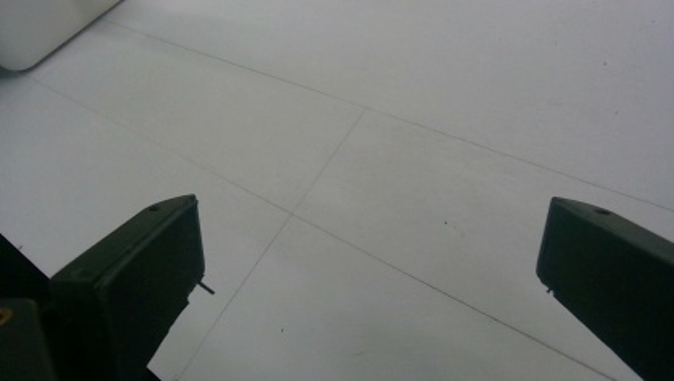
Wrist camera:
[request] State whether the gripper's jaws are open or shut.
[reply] Open
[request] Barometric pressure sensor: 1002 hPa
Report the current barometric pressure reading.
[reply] The barometric pressure reading is 1002 hPa.
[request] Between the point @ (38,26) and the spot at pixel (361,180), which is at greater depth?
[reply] The point @ (38,26)
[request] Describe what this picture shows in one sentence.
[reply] Two dark gripper fingers reach in over a pale surface marked with thin crossing lines, with part of a white, round-cornered object at the top left.
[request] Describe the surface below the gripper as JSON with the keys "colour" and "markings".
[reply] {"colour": "white", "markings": "thin dark straight lines"}
